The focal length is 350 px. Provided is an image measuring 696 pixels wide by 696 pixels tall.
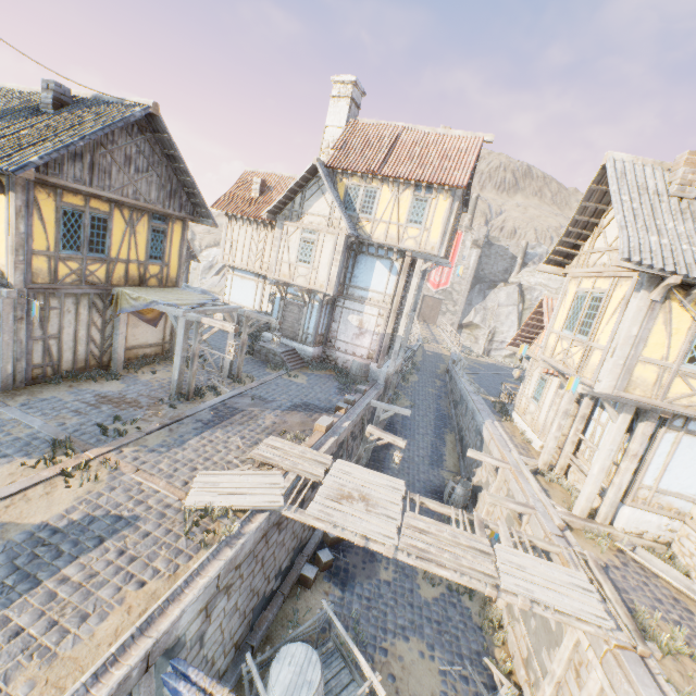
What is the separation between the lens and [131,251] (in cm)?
1226

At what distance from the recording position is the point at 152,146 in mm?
11594

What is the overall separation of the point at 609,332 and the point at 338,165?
44.4 feet

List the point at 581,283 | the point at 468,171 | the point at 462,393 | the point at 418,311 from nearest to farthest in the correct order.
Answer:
the point at 581,283, the point at 468,171, the point at 462,393, the point at 418,311

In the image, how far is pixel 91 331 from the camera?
11789 mm

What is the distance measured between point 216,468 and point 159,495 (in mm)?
1505

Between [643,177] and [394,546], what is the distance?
11.0 metres

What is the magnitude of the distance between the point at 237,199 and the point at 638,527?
22977 mm

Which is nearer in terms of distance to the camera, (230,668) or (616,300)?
(230,668)

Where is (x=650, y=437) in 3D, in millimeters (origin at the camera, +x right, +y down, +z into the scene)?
(8173, 2421, 9391)

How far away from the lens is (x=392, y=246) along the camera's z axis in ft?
55.6

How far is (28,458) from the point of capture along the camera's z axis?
762 cm

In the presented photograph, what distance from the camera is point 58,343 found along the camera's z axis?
10.9 metres

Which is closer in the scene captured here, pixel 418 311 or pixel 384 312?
pixel 384 312

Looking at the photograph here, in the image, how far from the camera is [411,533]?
771cm

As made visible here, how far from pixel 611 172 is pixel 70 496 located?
14.6m

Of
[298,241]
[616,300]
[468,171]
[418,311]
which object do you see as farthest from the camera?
[418,311]

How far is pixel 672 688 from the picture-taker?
5.82 m

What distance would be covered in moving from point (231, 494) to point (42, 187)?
9.55 m

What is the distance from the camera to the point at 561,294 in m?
11.9

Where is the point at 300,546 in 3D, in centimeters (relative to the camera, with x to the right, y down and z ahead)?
(-140, 587, 1030)

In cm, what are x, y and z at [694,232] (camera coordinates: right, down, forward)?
(810, -271, 814)

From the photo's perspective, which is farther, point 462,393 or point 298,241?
point 462,393
